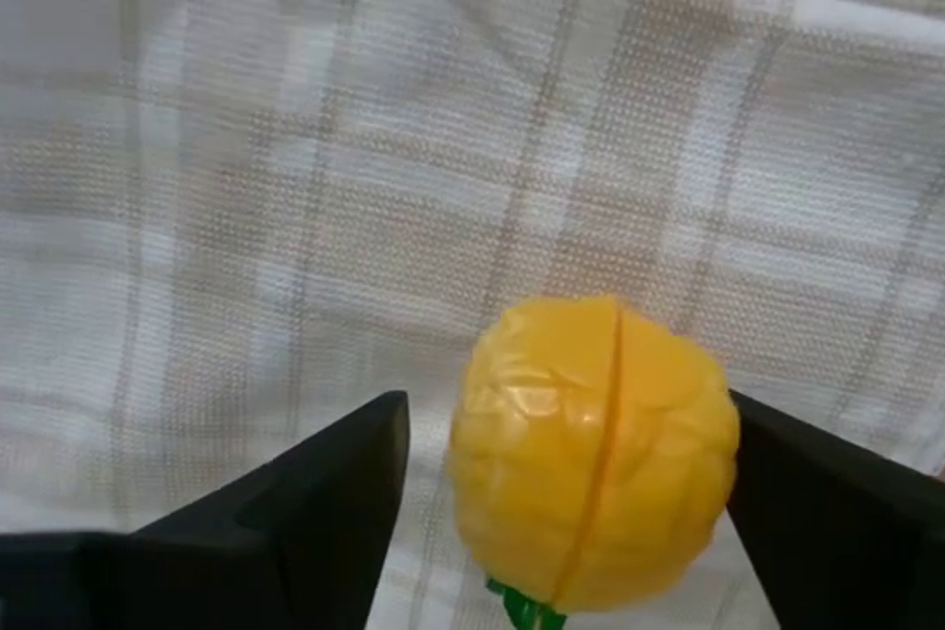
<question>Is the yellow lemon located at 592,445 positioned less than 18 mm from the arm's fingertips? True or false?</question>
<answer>false</answer>
